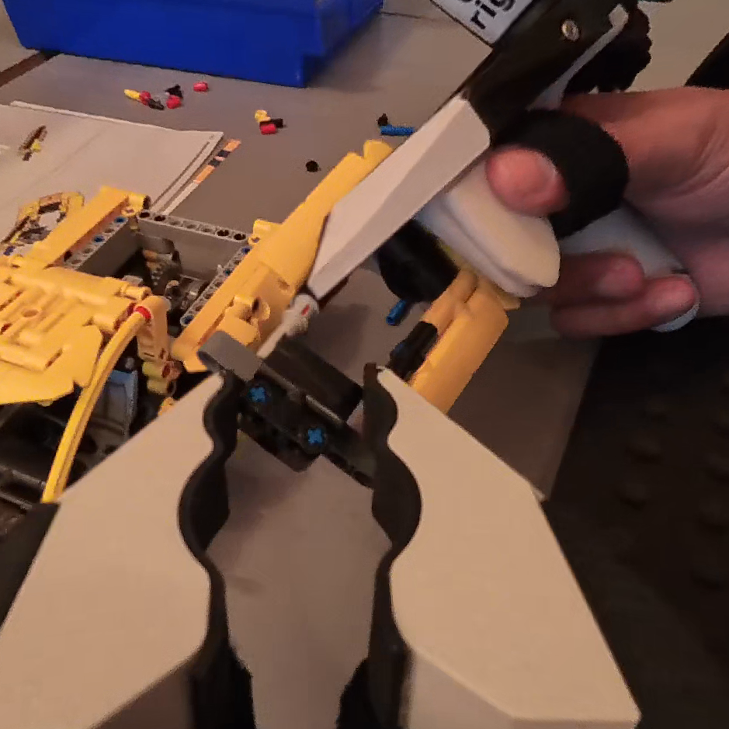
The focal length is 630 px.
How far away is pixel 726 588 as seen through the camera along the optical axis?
0.186 meters

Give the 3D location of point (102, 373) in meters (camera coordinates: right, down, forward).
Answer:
(-0.079, 0.004, 0.182)

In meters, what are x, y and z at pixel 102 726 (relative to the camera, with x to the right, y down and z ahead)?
(-0.027, 0.037, 0.057)

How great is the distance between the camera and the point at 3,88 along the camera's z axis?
1.595 feet

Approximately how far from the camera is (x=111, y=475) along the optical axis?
9.4 centimetres

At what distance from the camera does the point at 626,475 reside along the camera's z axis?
0.220 m

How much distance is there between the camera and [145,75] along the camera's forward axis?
50.7 centimetres

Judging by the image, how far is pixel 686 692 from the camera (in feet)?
0.219

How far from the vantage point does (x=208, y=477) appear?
0.096m

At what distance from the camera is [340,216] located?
17.4 cm

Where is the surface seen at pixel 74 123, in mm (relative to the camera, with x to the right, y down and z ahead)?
(-206, -165, 444)

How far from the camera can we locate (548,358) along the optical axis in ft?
0.956
